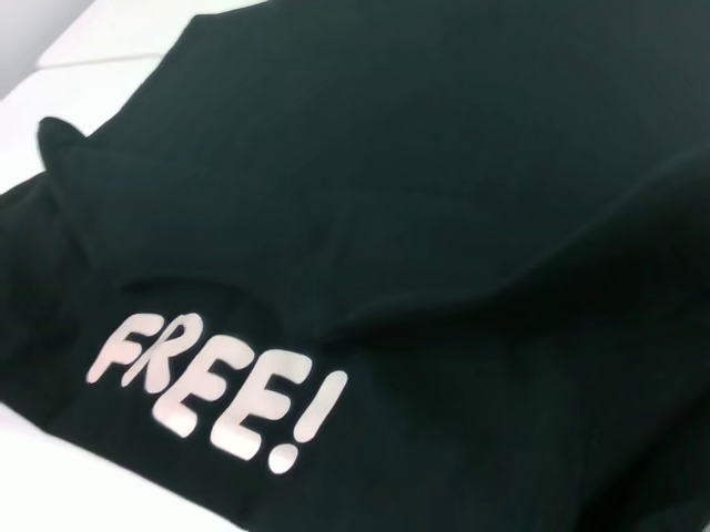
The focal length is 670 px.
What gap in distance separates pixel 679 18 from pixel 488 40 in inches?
4.03

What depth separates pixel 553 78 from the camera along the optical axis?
359 millimetres

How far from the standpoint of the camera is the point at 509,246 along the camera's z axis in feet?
0.962

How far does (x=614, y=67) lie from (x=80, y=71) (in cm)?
58.6

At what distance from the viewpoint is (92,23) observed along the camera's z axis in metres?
0.821

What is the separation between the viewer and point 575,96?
1.125ft

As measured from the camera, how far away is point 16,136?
2.251 ft

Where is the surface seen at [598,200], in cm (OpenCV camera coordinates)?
(10.3, -3.0, 29.2)

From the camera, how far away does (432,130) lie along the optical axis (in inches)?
14.33

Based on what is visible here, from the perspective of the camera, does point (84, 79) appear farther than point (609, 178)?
Yes

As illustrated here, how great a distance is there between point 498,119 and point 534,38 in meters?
0.070

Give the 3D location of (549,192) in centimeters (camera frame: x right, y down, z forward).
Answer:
(8.6, -3.5, 30.7)

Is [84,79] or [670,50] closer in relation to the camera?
[670,50]

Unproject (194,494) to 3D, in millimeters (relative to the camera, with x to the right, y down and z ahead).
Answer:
(-69, 93, 279)

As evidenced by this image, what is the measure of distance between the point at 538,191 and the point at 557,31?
128 mm

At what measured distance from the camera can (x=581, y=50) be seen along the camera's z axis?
14.39 inches

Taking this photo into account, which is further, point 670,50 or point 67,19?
point 67,19

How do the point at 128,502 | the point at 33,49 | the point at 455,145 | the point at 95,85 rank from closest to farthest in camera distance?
the point at 128,502 < the point at 455,145 < the point at 95,85 < the point at 33,49

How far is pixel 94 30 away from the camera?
0.799 m

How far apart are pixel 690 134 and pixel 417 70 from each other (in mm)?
165

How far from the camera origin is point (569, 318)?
0.862 feet

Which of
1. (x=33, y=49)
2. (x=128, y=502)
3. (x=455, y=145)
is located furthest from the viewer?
(x=33, y=49)

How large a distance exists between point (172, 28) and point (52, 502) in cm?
51.4
